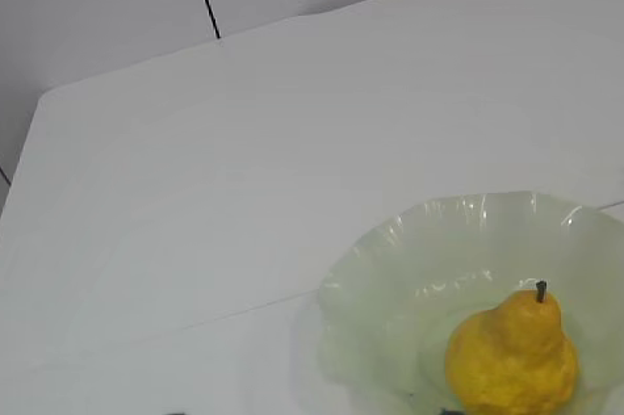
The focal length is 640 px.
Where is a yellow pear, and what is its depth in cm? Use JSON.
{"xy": [510, 359], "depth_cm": 35.5}
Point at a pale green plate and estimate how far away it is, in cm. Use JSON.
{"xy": [445, 260], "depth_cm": 48.3}
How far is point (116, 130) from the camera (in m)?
0.823
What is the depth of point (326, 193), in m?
0.620
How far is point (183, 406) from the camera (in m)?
0.467
